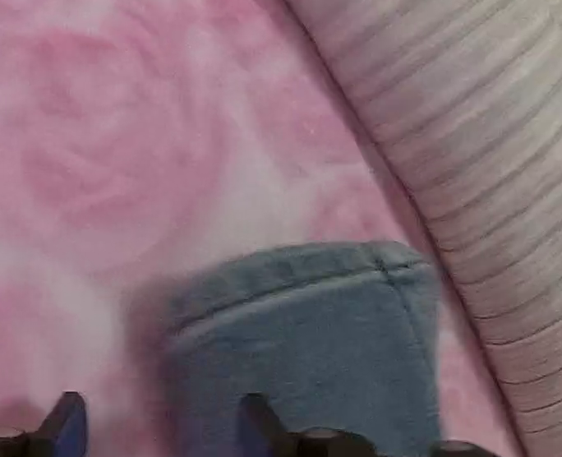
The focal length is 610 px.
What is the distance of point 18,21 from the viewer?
0.626ft

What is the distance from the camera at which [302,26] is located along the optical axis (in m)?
0.318

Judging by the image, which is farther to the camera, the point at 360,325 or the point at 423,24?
the point at 423,24

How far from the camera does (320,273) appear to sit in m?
0.182

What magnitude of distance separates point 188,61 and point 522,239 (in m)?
0.201

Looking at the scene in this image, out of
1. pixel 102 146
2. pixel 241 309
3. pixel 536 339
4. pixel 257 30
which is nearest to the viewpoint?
pixel 241 309

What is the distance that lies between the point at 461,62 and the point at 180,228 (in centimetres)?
17.4

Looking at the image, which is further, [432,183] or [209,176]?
[432,183]

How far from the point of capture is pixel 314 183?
0.284m

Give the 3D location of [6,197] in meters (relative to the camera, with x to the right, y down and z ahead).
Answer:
(-0.081, -0.010, 0.171)

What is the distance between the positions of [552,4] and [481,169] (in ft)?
0.489

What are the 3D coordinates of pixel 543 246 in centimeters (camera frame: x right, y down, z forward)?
(14.8, 0.8, 32.4)

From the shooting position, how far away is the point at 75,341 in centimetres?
17.5

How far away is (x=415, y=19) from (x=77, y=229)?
7.87 inches

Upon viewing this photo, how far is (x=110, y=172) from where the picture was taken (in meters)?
0.202

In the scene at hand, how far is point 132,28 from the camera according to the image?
0.753 ft

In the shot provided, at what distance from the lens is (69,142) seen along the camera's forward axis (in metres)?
0.193

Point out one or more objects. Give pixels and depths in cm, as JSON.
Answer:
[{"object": "grey ribbed bolster", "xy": [464, 21], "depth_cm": 29.4}]
